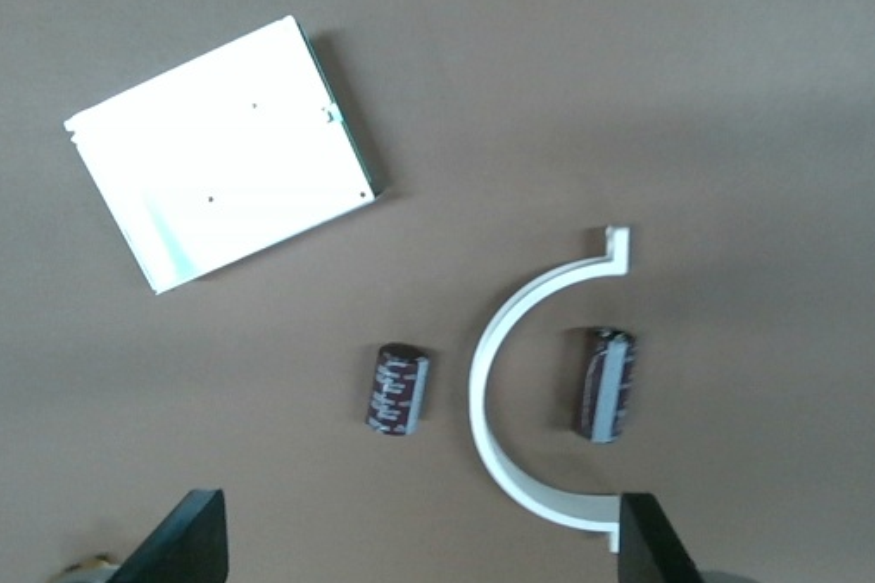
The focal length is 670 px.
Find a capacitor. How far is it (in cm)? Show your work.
Location: (399, 364)
Edges: (391, 433), (405, 346)
Span in the image = √((405 - 391)² + (433 - 346)²) = 88 px
Real span ≈ 5.0 cm
Depth = focal length · real span / span in the image = 670 · 5.0 / 88 = 38.1 cm
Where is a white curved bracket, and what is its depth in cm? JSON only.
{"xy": [584, 511], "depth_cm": 40.8}
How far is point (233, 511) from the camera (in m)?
0.42
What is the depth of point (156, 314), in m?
0.40
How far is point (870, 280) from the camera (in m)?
0.40
